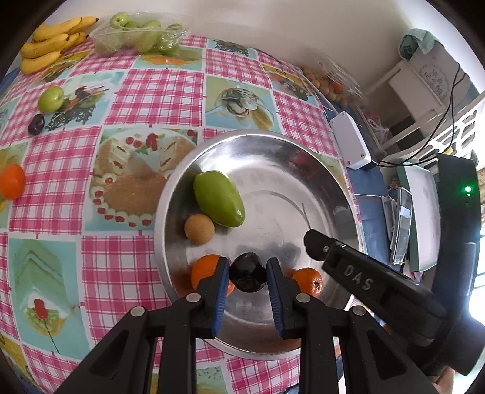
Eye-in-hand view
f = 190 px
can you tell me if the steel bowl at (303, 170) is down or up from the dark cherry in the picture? Up.
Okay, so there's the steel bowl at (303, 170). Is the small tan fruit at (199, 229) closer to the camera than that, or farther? Closer.
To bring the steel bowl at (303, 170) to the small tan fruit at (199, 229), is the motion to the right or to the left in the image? Left.
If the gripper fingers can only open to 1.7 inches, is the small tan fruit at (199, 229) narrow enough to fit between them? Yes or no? Yes.
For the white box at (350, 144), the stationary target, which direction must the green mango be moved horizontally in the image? Right.
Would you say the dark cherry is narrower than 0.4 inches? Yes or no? No.
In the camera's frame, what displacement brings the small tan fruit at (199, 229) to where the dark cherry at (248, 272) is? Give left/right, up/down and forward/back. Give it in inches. 1.6 inches to the right, 1.0 inches down, 1.3 inches back.
